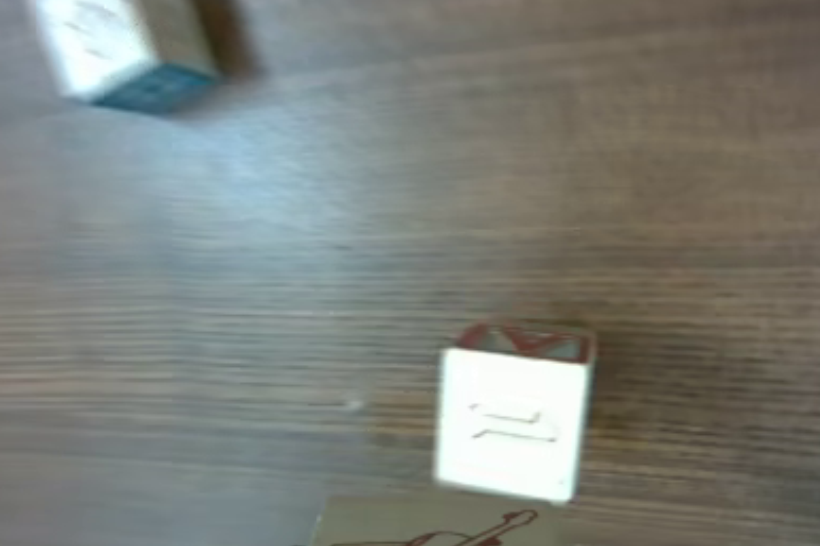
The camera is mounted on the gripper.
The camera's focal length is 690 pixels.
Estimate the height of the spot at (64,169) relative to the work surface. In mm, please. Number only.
0

